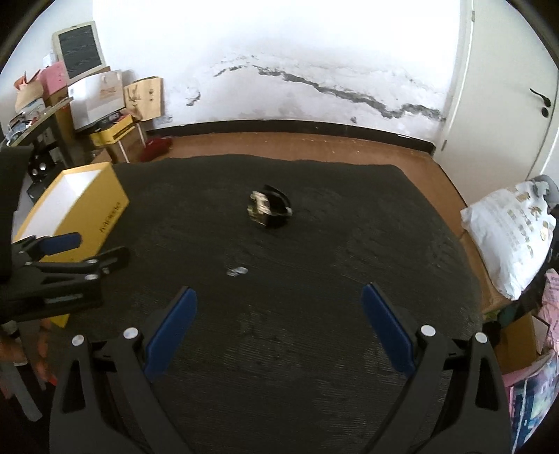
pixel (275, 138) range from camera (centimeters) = 145
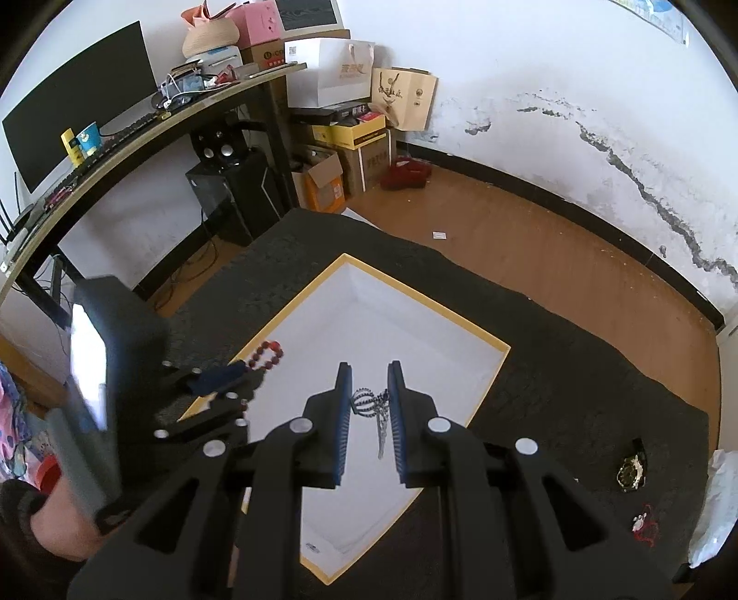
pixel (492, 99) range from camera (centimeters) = 102
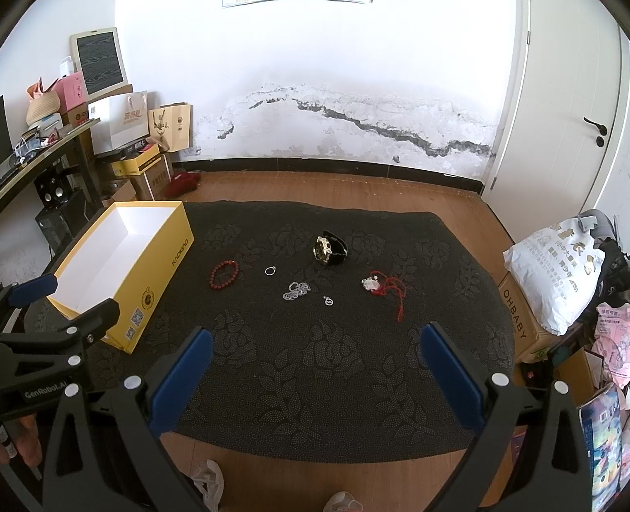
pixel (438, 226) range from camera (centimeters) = 62
